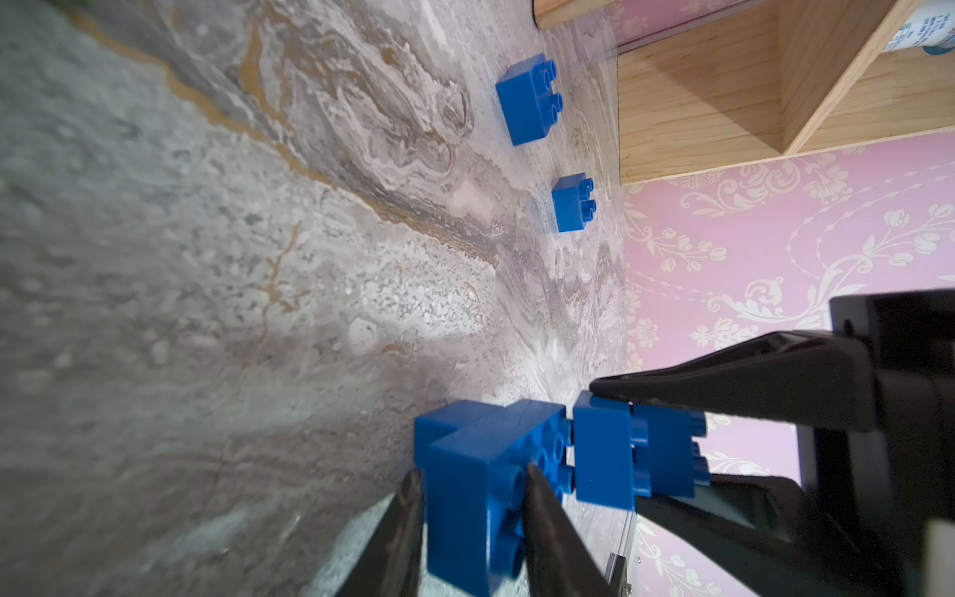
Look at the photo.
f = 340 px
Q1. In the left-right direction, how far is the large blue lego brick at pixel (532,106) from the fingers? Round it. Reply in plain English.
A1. Laterally, the large blue lego brick at pixel (532,106) lies away from the gripper tips by 3 centimetres to the right.

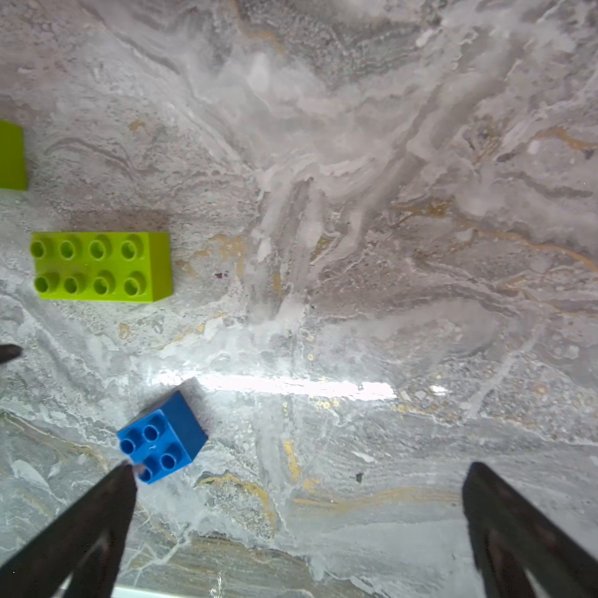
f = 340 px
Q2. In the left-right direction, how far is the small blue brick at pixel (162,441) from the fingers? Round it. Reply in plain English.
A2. Laterally, the small blue brick at pixel (162,441) lies away from the gripper tips by 7 centimetres to the left.

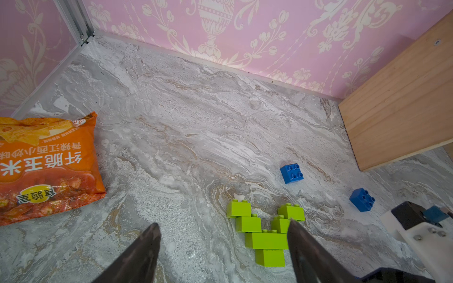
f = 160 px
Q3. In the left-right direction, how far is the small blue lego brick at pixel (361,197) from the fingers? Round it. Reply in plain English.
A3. Laterally, the small blue lego brick at pixel (361,197) lies away from the gripper tips by 28 centimetres to the right.

